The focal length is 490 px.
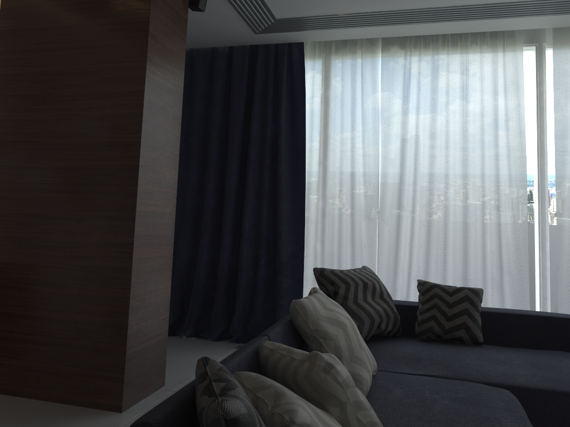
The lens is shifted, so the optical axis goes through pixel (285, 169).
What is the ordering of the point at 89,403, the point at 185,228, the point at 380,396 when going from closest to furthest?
the point at 380,396
the point at 89,403
the point at 185,228

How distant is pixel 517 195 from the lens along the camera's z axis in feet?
12.3

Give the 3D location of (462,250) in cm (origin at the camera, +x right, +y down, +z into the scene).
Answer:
(136, 62, 378)

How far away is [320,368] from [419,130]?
9.71 ft

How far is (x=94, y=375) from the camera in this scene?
2.60 m

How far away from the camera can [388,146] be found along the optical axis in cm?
402

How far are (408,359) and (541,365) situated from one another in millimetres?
675

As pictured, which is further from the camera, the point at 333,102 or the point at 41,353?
the point at 333,102

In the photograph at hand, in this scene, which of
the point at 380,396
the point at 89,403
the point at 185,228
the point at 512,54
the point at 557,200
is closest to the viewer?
the point at 380,396

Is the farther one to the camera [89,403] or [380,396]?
[89,403]

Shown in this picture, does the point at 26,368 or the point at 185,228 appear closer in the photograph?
the point at 26,368

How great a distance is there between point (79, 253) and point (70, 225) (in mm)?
164

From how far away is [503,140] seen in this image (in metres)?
3.83

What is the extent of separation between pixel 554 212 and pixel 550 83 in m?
1.03

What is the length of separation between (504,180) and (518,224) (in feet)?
1.15

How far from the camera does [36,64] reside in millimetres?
2921

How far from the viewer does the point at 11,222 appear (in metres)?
2.84

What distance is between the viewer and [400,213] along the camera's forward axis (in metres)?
3.89

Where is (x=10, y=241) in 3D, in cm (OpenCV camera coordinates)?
(-158, 41, 283)

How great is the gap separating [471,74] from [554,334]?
6.65ft

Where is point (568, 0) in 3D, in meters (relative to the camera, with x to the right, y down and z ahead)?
(1.88, -1.12, 3.26)

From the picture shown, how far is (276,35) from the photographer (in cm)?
408

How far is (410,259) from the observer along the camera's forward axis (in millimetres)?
3872
